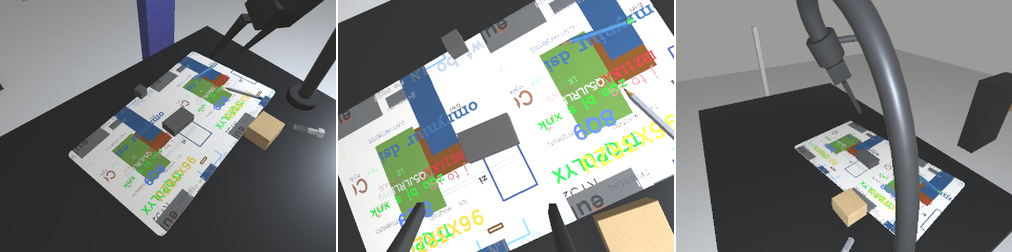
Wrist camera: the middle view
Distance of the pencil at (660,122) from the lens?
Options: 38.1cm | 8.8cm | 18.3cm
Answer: 38.1cm
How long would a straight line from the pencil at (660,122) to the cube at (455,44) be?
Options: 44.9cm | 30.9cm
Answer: 30.9cm
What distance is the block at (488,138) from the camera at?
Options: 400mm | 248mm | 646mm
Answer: 400mm
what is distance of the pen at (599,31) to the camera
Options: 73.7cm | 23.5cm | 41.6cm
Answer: 41.6cm
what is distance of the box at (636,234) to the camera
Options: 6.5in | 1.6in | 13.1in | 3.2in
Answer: 13.1in
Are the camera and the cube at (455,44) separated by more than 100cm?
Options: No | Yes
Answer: No
